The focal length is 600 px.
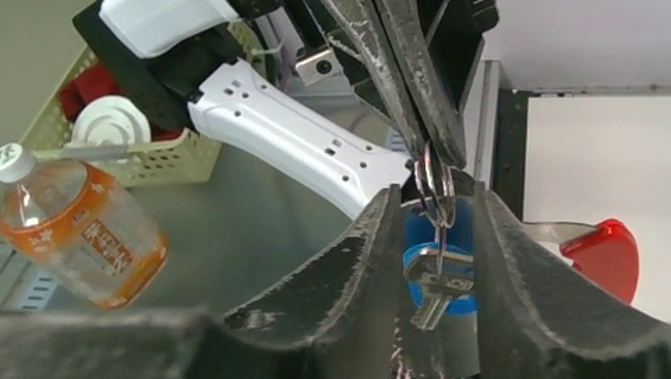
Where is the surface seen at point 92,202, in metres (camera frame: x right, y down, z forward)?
(-0.215, 0.010, 0.591)

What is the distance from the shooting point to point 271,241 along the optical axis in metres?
0.676

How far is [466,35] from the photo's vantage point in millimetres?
205

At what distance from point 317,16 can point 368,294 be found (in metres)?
0.139

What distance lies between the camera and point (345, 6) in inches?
6.50

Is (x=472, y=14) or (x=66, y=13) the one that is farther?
(x=66, y=13)

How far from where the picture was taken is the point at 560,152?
64.3cm

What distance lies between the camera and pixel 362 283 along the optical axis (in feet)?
0.293

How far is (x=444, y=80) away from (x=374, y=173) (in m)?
0.305

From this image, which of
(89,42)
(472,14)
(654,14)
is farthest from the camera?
(654,14)

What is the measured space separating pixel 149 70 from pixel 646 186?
487mm

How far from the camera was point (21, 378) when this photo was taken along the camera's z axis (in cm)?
3.5

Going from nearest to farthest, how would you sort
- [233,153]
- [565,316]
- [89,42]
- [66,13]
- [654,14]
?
[565,316], [89,42], [654,14], [233,153], [66,13]

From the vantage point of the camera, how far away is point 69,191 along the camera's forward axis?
0.586m

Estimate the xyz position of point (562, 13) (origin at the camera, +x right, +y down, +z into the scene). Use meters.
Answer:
(0.267, -0.207, 0.662)

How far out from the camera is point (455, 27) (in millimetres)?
203

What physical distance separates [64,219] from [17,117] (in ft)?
3.152

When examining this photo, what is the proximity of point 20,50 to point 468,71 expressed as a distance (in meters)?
1.204

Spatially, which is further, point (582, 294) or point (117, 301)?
point (117, 301)

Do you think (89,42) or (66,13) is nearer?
(89,42)

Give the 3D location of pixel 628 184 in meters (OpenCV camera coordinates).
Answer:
(0.307, -0.003, 0.594)

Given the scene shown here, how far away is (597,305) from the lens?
76 mm

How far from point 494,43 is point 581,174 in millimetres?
209
